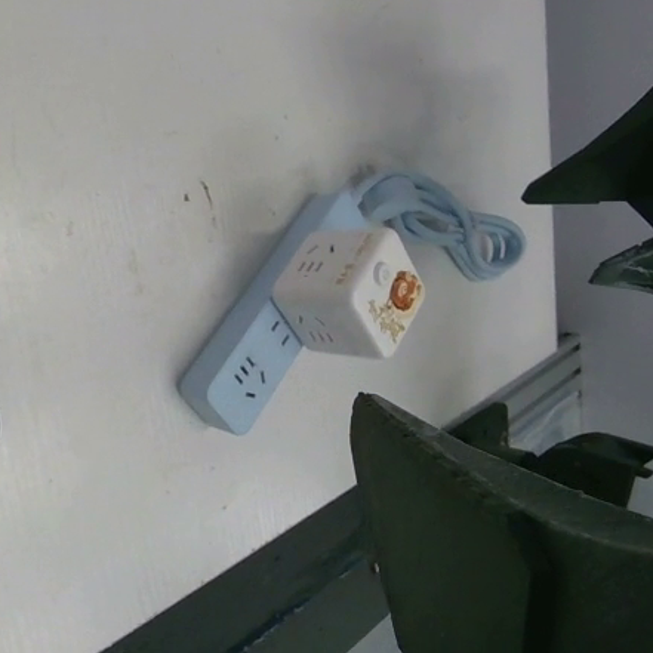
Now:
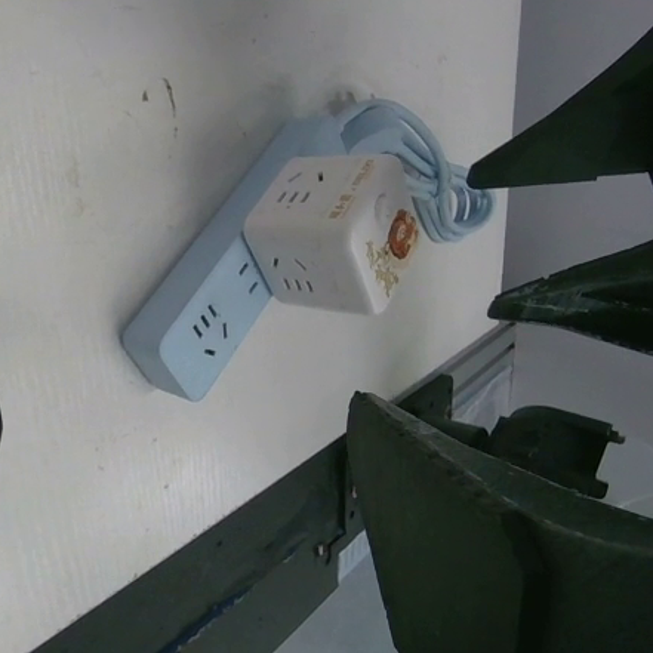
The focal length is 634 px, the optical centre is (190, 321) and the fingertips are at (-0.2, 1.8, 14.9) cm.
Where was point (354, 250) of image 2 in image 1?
[358, 308]
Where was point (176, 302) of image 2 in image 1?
[220, 356]
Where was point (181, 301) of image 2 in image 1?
[223, 355]
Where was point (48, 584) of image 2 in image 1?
[129, 586]
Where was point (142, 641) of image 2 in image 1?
[212, 640]
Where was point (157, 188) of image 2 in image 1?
[201, 267]
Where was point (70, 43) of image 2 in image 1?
[125, 169]
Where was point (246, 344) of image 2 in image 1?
[283, 386]
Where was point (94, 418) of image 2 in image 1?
[159, 452]
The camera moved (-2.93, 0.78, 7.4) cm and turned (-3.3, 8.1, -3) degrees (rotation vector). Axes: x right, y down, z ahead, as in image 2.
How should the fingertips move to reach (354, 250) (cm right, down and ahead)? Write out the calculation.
Match in image 1: (358, 308)
Lens distortion: small
Without the rotation = (358, 308) rotated by (3.3, -8.1, 3) degrees = (267, 278)
Disparity in x = 267 - 354 = -87 px
Pixels from centre = 267 - 190 = 77 px
Depth = (focal length × move right - pixels from centre × move ahead) / disparity = (634 × (-2.93) - 77 × 7.4) / (-87) = (-1857.62 - 569.8) / (-87) = -2427.42 / (-87) = 27.9 cm
Right of the camera = (x - centre x) × depth / focal length = (354 - 190) × 27.9 / 634 = 7.2 cm
Down from the camera = (y - centre y) × depth / focal length = (250 - 321) × 27.9 / 634 = -3.1 cm
Offset = (right, down, depth) - fingertips = (7.2, -3.1, 27.9) - (-0.2, 1.8, 14.9) = (7.4, -4.9, 13.0) cm
Is that point where the fingertips would close? no
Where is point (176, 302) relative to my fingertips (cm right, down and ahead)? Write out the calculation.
Match in image 1: (220, 356)
Lens distortion: small
Without the rotation = (220, 356) rotated by (3.3, -8.1, 3) degrees = (129, 319)
Disparity in x = 129 - 176 = -47 px
Pixels from centre = 129 - 190 = -61 px
Depth = (focal length × move right - pixels from centre × move ahead) / disparity = (634 × (-2.93) - (-61) × 7.4) / (-47) = (-1857.62 - (-451.4)) / (-47) = -1406.22 / (-47) = 29.9 cm
Right of the camera = (x - centre x) × depth / focal length = (176 - 190) × 29.9 / 634 = -0.7 cm
Down from the camera = (y - centre y) × depth / focal length = (302 - 321) × 29.9 / 634 = -0.9 cm
Offset = (right, down, depth) - fingertips = (-0.7, -0.9, 29.9) - (-0.2, 1.8, 14.9) = (-0.5, -2.7, 15.0) cm
Is that point where the fingertips would close? no
